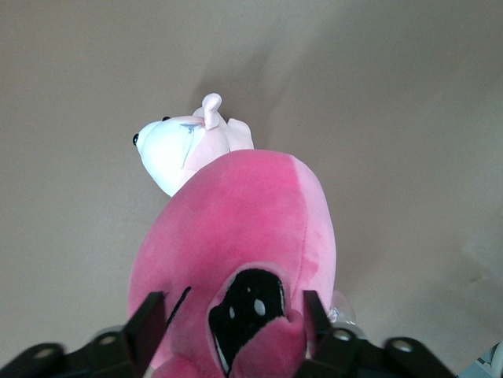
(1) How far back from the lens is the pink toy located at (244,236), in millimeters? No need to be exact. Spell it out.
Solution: One hundred fifty-seven millimetres.
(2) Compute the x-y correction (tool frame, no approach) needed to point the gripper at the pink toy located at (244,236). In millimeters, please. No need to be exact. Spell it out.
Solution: Six millimetres to the right, then thirty-six millimetres up.
